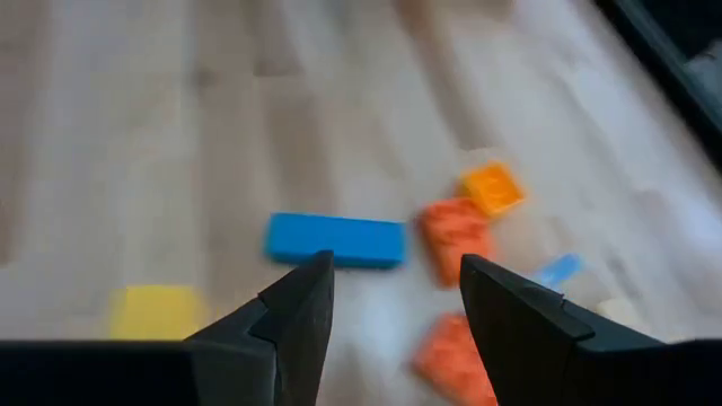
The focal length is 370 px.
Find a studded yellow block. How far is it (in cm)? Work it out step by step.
Location: (159, 310)
Edge pixels: (112, 312), (204, 312)
Apparent size = 204 − 112 = 92 px
Actual size ≈ 4.2 cm
Depth = focal length × actual size / apparent size = 370 × 4.2 / 92 = 16.9 cm
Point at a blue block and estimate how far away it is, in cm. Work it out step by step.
Location: (364, 241)
Edge pixels: (267, 236), (404, 245)
Apparent size = √((404 − 267)² + (245 − 236)²) = 137 px
Actual size ≈ 7.5 cm
Depth = focal length × actual size / apparent size = 370 × 7.5 / 137 = 20.3 cm
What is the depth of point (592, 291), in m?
0.230
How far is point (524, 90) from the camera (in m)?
0.304
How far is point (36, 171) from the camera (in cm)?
20.5
